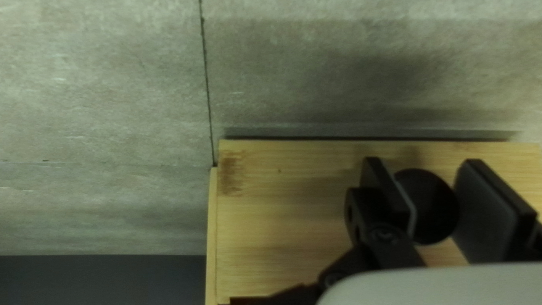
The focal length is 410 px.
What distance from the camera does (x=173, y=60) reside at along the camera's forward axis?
0.15 m

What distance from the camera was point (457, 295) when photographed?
0.08 metres

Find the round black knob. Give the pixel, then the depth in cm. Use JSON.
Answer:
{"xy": [428, 209], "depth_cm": 15.7}

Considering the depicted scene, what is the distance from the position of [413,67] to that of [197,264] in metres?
0.44

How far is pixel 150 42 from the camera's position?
0.14 m

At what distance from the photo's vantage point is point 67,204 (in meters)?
0.30

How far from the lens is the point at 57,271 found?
0.51m

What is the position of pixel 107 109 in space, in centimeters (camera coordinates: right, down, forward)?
(-7.1, -1.9, 17.7)

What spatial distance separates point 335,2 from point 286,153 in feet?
0.26

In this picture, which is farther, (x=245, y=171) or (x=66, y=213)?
(x=66, y=213)

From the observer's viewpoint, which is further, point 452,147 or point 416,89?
point 452,147

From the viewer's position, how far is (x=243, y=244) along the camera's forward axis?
0.556 feet

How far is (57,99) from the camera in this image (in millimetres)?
168

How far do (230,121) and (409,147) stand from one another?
0.275 feet

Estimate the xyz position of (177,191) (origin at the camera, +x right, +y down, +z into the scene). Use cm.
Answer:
(-6.5, 2.7, 28.2)

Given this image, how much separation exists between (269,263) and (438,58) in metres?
0.10

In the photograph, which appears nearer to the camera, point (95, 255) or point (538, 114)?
point (538, 114)

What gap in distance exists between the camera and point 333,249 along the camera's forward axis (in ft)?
0.56
